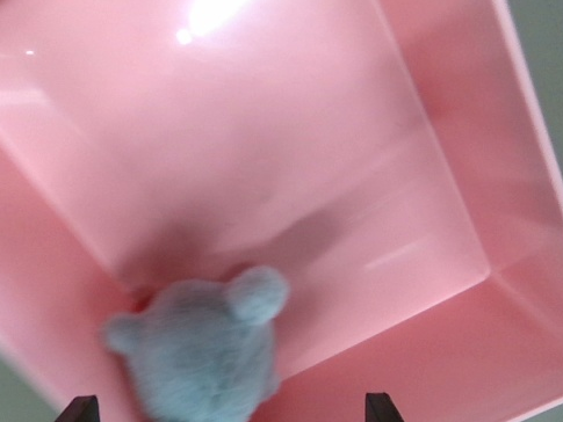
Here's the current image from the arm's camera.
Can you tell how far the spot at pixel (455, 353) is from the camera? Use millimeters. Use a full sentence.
The camera is separated from the spot at pixel (455, 353) by 284 mm.
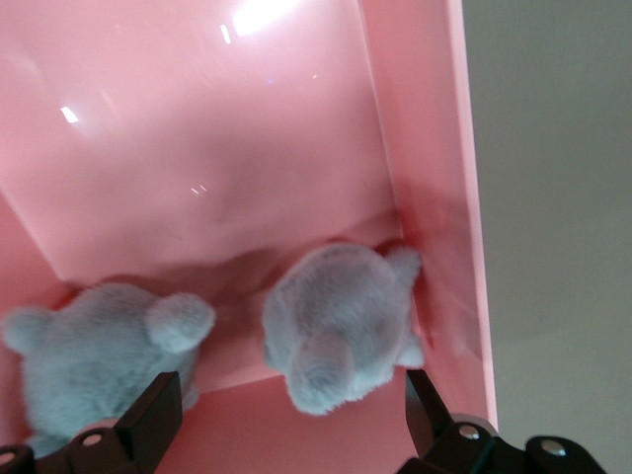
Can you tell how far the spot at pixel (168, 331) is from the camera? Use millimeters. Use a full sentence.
The camera is separated from the spot at pixel (168, 331) by 201 mm.
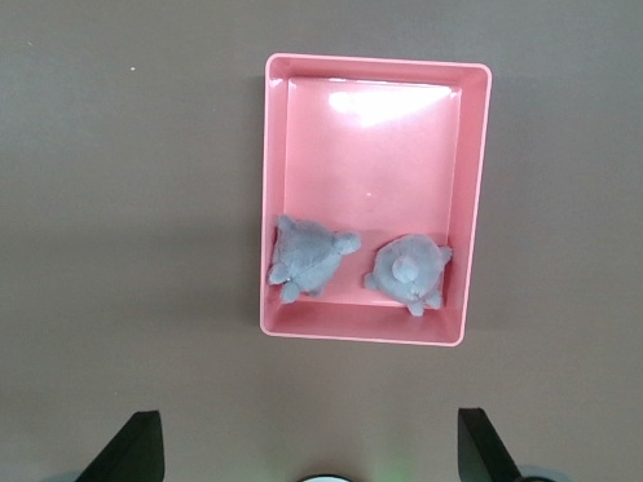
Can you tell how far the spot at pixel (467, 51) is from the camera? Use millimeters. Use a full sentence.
The camera is separated from the spot at pixel (467, 51) by 606 mm.
